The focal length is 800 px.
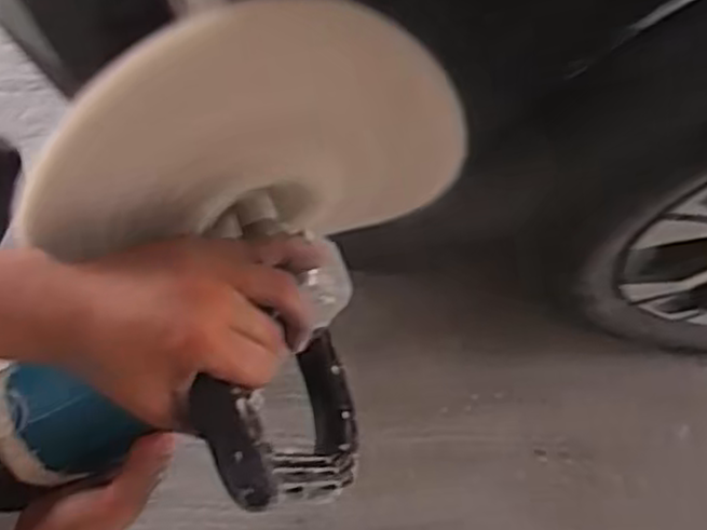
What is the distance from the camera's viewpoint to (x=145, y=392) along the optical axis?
39.4cm

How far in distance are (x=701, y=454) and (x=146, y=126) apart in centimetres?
75.8

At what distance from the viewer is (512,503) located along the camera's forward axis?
86.6cm

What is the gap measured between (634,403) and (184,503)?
1.668 feet

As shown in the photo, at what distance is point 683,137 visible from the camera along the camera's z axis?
0.530 metres

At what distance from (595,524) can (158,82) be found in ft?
2.293

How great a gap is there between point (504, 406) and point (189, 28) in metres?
0.644

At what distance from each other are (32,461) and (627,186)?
1.434ft

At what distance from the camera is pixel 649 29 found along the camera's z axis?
40.7 centimetres

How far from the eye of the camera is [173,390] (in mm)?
392

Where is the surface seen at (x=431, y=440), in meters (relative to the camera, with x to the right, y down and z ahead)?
(0.082, 0.190, 0.873)

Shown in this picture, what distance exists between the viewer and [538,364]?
92.5cm

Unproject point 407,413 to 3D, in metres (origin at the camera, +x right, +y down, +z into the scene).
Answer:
(0.057, 0.162, 0.875)

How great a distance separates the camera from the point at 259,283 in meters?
0.397

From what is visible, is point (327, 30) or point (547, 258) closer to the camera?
point (327, 30)

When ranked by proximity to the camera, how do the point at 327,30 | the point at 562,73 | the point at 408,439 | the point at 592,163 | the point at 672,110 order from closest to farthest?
the point at 327,30
the point at 562,73
the point at 672,110
the point at 592,163
the point at 408,439

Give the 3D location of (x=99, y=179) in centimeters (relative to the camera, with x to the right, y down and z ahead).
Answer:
(-13.1, -4.4, 40.1)

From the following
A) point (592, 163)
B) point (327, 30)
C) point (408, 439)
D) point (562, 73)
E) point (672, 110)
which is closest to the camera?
point (327, 30)

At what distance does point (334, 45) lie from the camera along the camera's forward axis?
377mm

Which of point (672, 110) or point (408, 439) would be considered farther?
point (408, 439)

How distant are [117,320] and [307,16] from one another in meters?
0.167

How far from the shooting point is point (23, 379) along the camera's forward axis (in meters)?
0.459

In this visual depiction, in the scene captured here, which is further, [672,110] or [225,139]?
[672,110]
